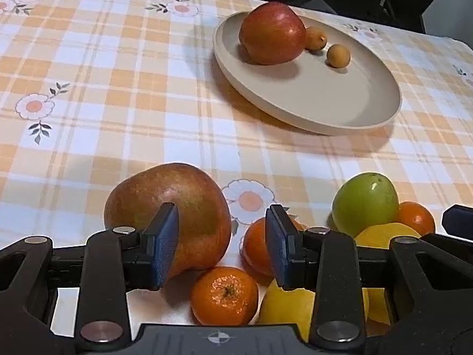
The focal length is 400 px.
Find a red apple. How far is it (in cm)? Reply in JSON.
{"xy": [271, 34], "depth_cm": 36.5}
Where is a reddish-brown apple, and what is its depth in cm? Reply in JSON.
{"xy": [198, 208], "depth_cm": 19.3}
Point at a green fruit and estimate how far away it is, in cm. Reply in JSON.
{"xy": [364, 203], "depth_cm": 24.2}
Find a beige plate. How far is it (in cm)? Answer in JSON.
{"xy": [357, 98], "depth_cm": 39.7}
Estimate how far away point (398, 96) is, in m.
0.38
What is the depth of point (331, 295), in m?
0.07
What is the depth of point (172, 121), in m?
0.32
